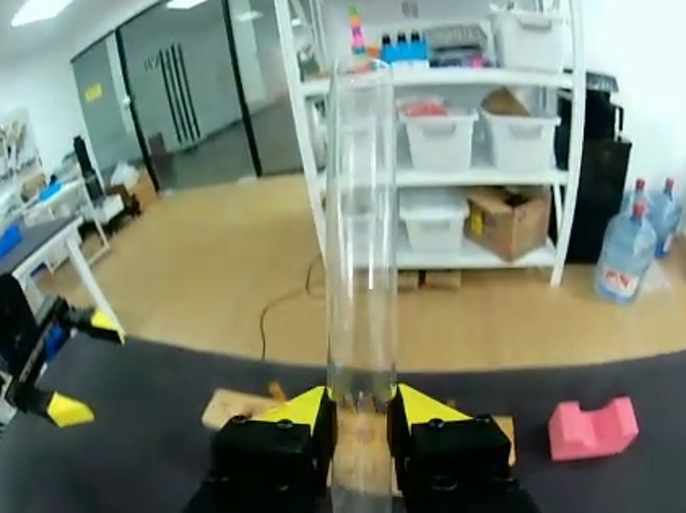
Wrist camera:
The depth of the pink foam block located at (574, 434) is 233mm.
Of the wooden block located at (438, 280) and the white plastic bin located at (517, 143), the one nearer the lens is the white plastic bin.
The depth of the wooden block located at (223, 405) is 250mm.
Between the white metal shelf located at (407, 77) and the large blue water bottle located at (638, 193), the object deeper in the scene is the large blue water bottle.
